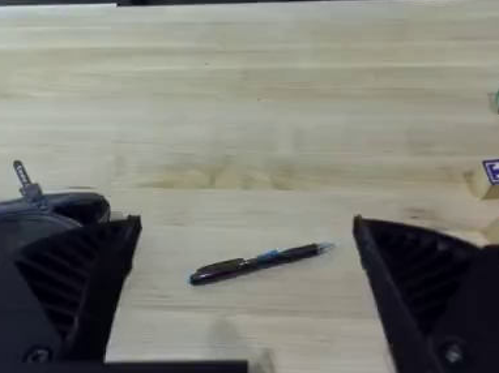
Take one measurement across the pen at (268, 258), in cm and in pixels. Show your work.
Physical size ≈ 14.1 cm
Opposite edges: (190, 279), (329, 243)
Apparent size = √((329 − 190)² + (279 − 243)²) = 144 px
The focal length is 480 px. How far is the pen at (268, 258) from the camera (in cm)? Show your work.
Distance = focal length × physical size ÷ apparent size = 480 × 14.1 ÷ 144 = 47.0 cm
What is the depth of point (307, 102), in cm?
58.0
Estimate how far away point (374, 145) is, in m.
0.539
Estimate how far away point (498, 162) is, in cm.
47.8
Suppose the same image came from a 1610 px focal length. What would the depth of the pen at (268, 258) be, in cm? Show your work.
Distance = focal length × physical size ÷ apparent size = 1610 × 14.1 ÷ 144 = 157.6 cm
